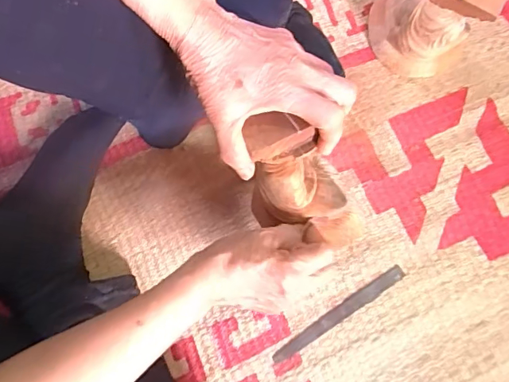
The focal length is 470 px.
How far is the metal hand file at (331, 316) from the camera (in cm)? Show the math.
Edge pixels: (272, 359), (402, 270)
True size ≈ 16.4 cm
Size in the image = √((402 − 272)² + (359 − 270)²) = 158 px
Distance from the camera = focal length × true size / size in the image = 470 × 16.4 / 158 = 48.8 cm
